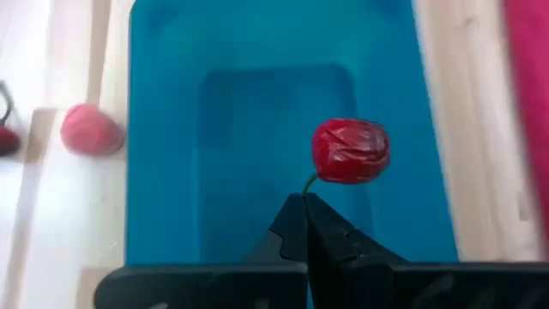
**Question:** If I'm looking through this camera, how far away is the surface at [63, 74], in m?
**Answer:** About 0.180m

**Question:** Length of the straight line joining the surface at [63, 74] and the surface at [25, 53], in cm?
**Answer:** About 3.0cm

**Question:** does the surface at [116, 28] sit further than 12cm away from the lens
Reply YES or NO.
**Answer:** YES

